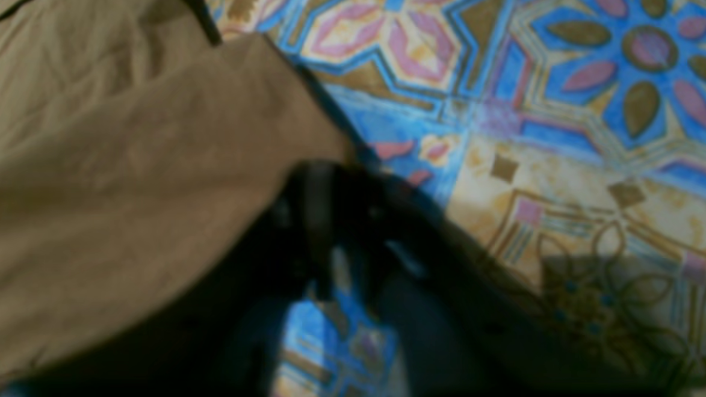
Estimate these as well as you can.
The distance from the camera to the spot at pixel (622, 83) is 10.8 cm.
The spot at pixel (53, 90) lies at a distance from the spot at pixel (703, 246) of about 25.6 cm.
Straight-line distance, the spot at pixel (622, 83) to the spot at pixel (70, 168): 20.7 cm.
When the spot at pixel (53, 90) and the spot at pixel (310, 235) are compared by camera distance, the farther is the spot at pixel (53, 90).
